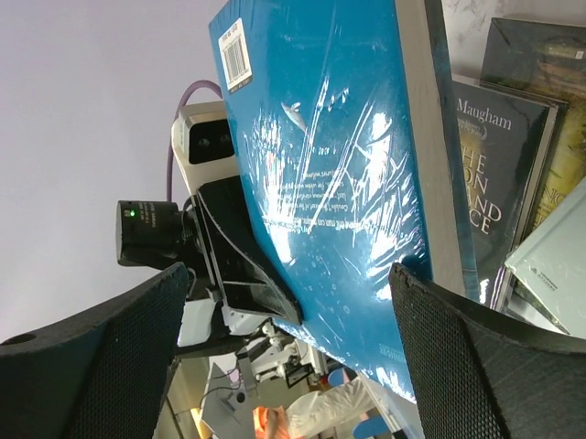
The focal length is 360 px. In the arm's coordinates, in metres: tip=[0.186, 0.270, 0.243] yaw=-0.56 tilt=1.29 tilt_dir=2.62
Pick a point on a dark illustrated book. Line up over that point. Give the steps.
Dark illustrated book: at (507, 130)
Where the gripper would land: (374, 247)
Offset right in the image ≈ -0.093 m, ignoring height (the point only appears right of the landing spot because of the viewpoint)
Offset up in the image ≈ -0.040 m, ignoring height (the point only appears above the landing spot because of the viewpoint)
Image right, in the arm's axes = (cos(yaw), sin(yaw)) = (cos(-0.56), sin(-0.56)) = (0.847, -0.531)
Image up, in the arm's axes = (-sin(yaw), cos(yaw)) = (0.531, 0.847)
Move = offset right × image right + offset up × image up = -0.093 × (0.847, -0.531) + (-0.040) × (0.531, 0.847) = (-0.100, 0.016) m
Goal = tip + move = (0.186, 0.270) + (-0.100, 0.016) = (0.086, 0.286) m
Distance to move = √((-0.100)² + 0.016²) = 0.101 m
Lined up before the move (within 0.02 m)? 0.101 ≥ 0.02, so no
